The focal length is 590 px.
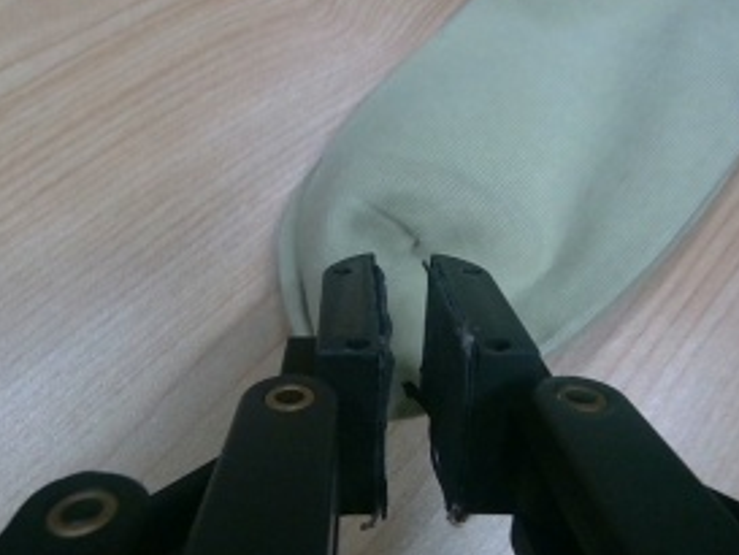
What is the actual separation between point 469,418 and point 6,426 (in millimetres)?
91

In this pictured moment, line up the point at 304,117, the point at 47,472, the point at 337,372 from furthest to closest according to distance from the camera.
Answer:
1. the point at 304,117
2. the point at 47,472
3. the point at 337,372

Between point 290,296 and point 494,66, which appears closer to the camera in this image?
point 290,296

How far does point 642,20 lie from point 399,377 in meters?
0.12

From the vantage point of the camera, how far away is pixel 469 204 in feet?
0.40

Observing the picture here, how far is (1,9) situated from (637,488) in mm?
170

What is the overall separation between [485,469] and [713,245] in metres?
0.10

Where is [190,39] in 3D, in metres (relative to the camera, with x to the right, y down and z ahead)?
(-0.045, -0.060, 0.147)

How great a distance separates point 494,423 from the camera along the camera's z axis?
0.08m

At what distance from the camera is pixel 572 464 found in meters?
0.06

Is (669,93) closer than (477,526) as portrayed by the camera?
No

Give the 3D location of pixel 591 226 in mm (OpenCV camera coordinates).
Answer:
(47, -11, 128)

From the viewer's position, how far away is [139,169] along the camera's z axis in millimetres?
133

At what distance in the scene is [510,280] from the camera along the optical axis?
0.12 metres

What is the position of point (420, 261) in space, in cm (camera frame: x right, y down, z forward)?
(1.0, -0.3, 11.6)

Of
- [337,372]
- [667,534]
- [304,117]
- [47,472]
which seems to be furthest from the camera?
[304,117]

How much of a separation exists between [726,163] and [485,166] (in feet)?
0.21

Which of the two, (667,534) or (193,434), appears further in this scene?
(193,434)

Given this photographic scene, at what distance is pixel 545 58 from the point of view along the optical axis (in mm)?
149

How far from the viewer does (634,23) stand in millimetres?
157

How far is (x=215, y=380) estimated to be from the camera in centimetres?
11.9

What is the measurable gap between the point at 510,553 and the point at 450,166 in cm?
7.9

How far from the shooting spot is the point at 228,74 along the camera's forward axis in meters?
0.14
